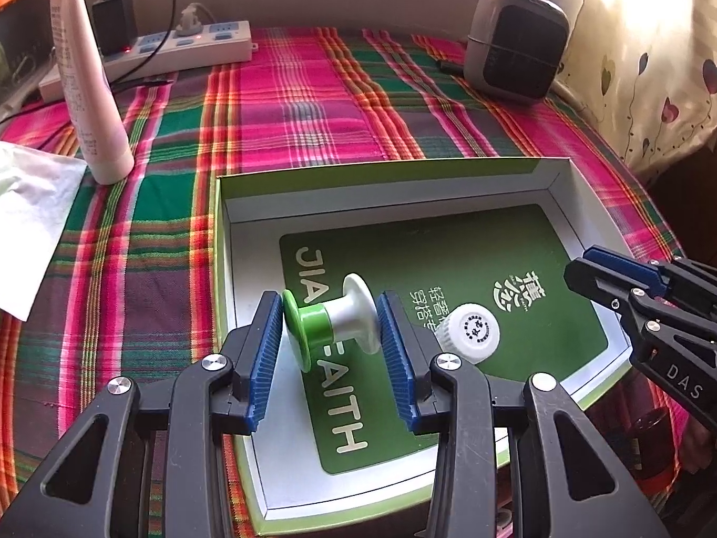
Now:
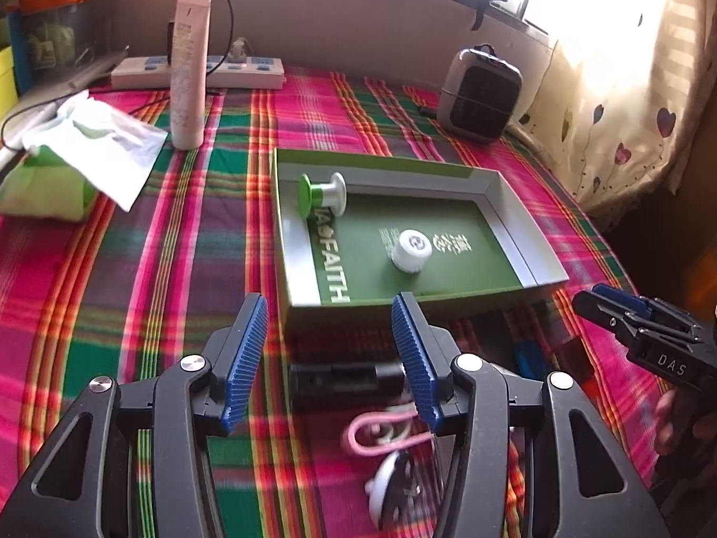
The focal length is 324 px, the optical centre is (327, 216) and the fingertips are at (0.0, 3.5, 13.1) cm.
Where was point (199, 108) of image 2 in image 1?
[110, 124]
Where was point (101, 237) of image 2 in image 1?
[15, 350]
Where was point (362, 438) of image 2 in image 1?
out of view
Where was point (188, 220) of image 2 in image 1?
[108, 318]
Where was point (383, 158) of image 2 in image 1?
[406, 162]
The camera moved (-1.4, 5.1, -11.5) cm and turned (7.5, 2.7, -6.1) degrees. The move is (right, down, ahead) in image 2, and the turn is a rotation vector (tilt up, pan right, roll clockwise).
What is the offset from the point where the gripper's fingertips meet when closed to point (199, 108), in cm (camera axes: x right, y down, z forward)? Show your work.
Match in image 1: (110, 124)
Lens distortion: too large to triangulate
Depth: about 26.9 cm
Right of the camera: about -11.8 cm
Down from the camera: about -10.0 cm
Offset = (right, down, depth) - fingertips = (-11.8, -10.0, 26.9) - (0.0, 3.5, 13.1) = (-11.8, -13.5, 13.8) cm
Is that point where the fingertips would close? no
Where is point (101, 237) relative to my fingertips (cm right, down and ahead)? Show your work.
Match in image 1: (15, 350)
Lens distortion: too large to triangulate
Depth: about 19.9 cm
Right of the camera: about -16.9 cm
Down from the camera: about 1.5 cm
Offset = (right, down, depth) - fingertips = (-16.9, 1.5, 19.9) - (0.0, 3.5, 13.1) = (-16.9, -2.0, 6.8) cm
Is that point where the fingertips would close? no
